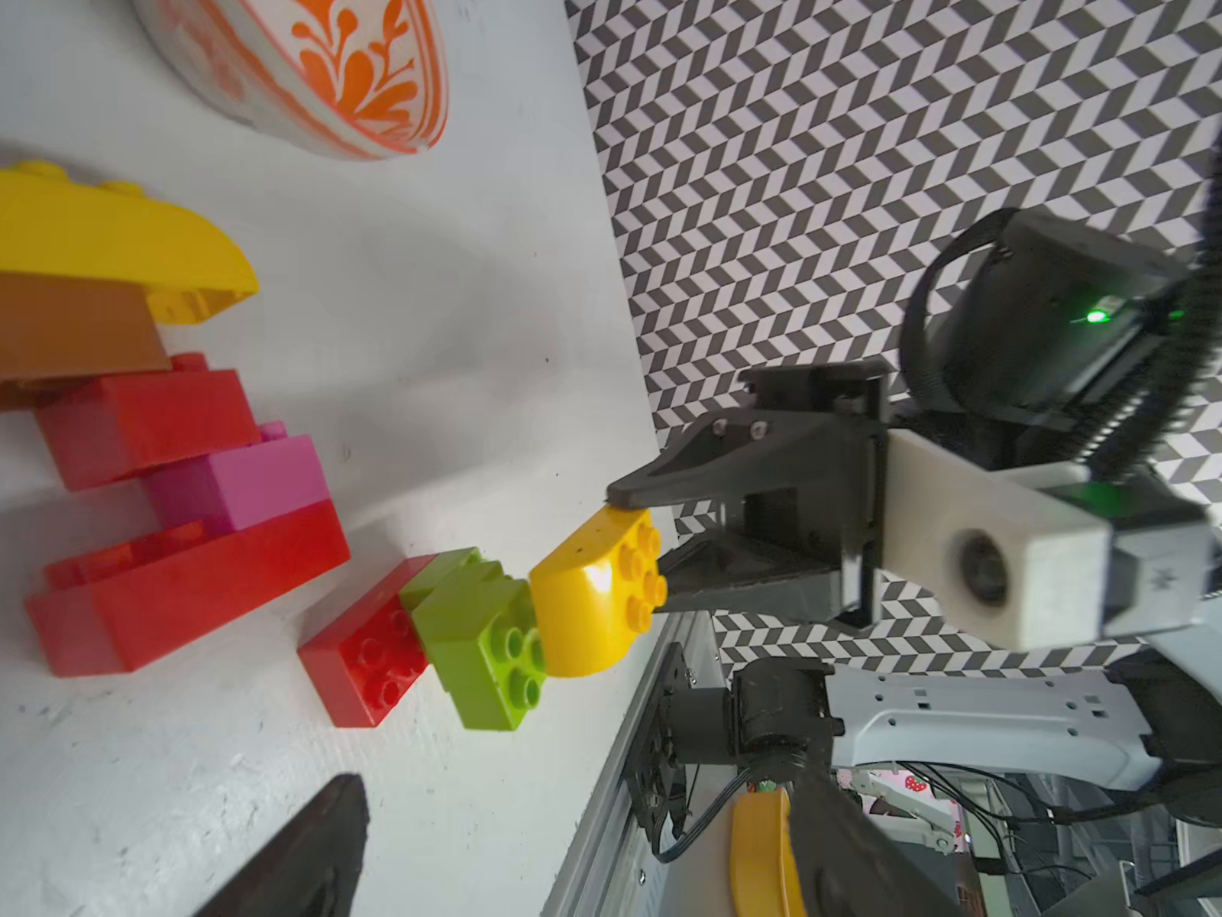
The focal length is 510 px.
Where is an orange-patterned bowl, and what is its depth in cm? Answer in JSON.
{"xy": [327, 71], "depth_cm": 20.0}
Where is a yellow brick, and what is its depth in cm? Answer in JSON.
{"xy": [596, 584], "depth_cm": 14.5}
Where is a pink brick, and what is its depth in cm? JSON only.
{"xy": [235, 488], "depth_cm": 13.4}
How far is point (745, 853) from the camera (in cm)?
56.6
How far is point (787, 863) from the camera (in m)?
0.547
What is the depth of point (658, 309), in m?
0.702
